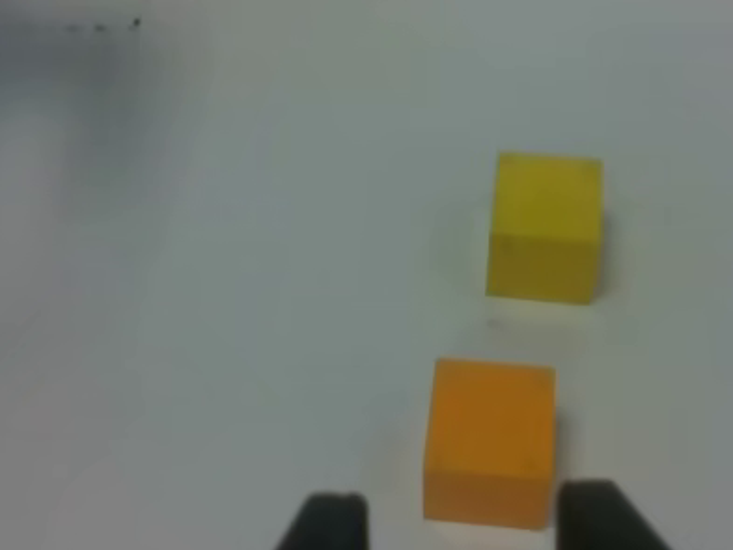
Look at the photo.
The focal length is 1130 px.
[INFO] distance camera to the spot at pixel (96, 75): 526 mm
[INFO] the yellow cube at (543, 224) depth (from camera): 411 mm
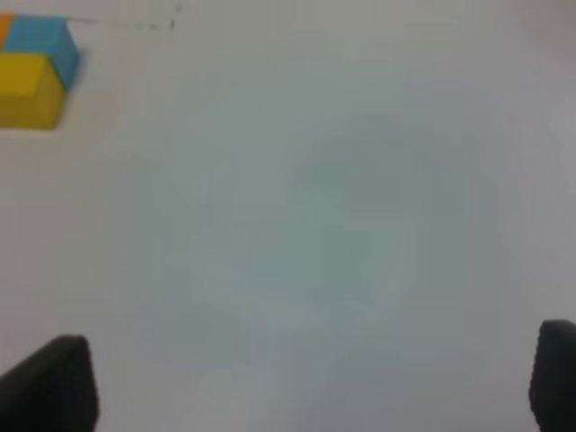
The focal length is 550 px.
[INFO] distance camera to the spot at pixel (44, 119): 421 mm
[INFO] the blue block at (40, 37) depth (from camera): 425 mm
